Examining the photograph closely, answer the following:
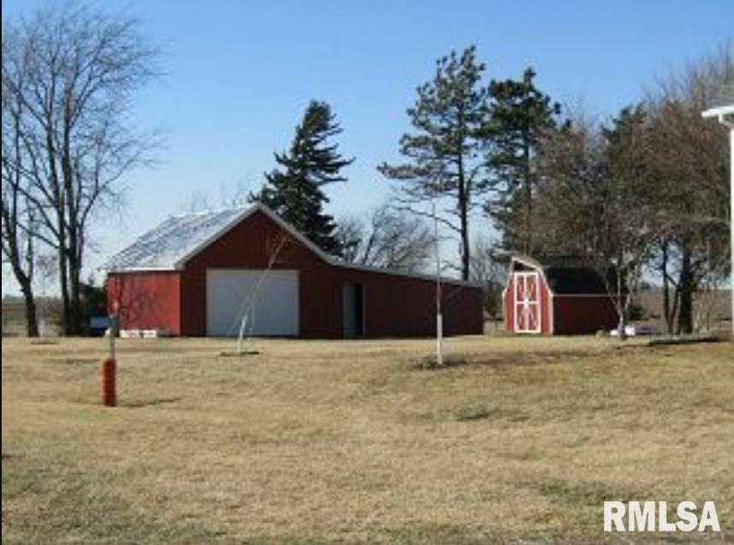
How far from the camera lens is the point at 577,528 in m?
8.75

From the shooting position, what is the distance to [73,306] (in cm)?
4478

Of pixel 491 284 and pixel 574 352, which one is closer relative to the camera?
pixel 574 352

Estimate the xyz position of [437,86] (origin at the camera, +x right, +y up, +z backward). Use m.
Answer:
(3.25, 8.56, -58.47)

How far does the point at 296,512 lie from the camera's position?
29.8ft

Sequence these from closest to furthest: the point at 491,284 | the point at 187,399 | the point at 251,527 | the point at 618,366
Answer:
the point at 251,527
the point at 187,399
the point at 618,366
the point at 491,284

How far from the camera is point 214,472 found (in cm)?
1084

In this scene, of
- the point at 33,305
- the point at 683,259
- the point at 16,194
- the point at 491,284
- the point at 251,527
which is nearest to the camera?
the point at 251,527

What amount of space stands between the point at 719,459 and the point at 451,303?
33206mm

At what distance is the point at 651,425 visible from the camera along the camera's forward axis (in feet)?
50.3

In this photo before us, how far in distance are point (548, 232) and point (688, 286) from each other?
5873mm

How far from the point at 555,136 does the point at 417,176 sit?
1550 centimetres

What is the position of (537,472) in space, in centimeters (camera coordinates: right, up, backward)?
(156, -183, -1159)

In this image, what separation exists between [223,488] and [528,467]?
328 cm

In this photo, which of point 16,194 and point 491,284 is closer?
point 16,194

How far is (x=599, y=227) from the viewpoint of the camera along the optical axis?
38375mm

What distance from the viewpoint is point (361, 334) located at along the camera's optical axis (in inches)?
1668

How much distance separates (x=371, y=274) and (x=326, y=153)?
2192 centimetres

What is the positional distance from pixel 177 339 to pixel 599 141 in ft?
55.2

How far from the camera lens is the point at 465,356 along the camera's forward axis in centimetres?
2200

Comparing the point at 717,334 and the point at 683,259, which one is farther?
the point at 683,259

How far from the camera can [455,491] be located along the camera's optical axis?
33.5 ft

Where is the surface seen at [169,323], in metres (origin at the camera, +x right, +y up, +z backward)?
(-5.91, -1.54, -38.00)
